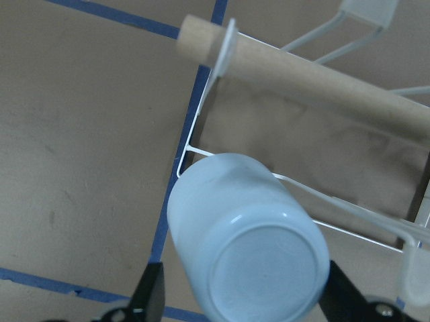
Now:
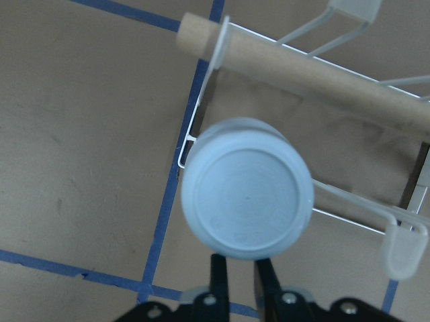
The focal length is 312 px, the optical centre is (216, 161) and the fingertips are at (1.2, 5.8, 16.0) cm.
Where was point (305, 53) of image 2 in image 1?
[310, 61]
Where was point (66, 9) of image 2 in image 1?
[62, 15]
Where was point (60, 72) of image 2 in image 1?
[55, 80]
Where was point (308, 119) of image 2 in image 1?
[312, 128]
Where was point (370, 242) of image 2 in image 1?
[377, 257]
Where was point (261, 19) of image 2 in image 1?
[264, 25]
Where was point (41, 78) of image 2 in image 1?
[36, 85]
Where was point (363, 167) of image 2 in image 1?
[368, 178]
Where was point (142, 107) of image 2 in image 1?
[140, 116]
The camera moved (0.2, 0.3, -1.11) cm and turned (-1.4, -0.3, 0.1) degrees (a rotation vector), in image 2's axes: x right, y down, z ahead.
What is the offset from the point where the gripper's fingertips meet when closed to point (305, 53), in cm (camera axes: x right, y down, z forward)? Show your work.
Same point in image 1: (310, 61)
Lens distortion: small
Without the rotation = (310, 61) rotated by (1.4, 0.3, -0.1) degrees = (312, 52)
Parallax in x = 312 - 305 = 7 px, too small to triangulate
Depth by eye ≈ 27.7 cm
Right of the camera = (x - centre x) * depth / focal length = (305 - 216) * 27.7 / 312 = 7.9 cm
Down from the camera = (y - centre y) * depth / focal length = (53 - 161) * 27.7 / 312 = -9.6 cm
Offset = (right, down, depth) - fingertips = (7.9, -9.6, 27.7) - (1.2, 5.8, 16.0) = (6.7, -15.4, 11.7) cm
Between the fingers? no
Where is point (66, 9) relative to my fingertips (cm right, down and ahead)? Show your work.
Same point in image 1: (62, 15)
Lens distortion: small
Without the rotation = (62, 15) rotated by (1.4, 0.3, -0.1) degrees = (62, 6)
Parallax in x = 62 - 66 = -4 px, too small to triangulate
Depth by eye ≈ 26.6 cm
Right of the camera = (x - centre x) * depth / focal length = (66 - 216) * 26.6 / 312 = -12.8 cm
Down from the camera = (y - centre y) * depth / focal length = (9 - 161) * 26.6 / 312 = -13.0 cm
Offset = (right, down, depth) - fingertips = (-12.8, -13.0, 26.6) - (1.2, 5.8, 16.0) = (-14.0, -18.8, 10.6) cm
Between the fingers? no
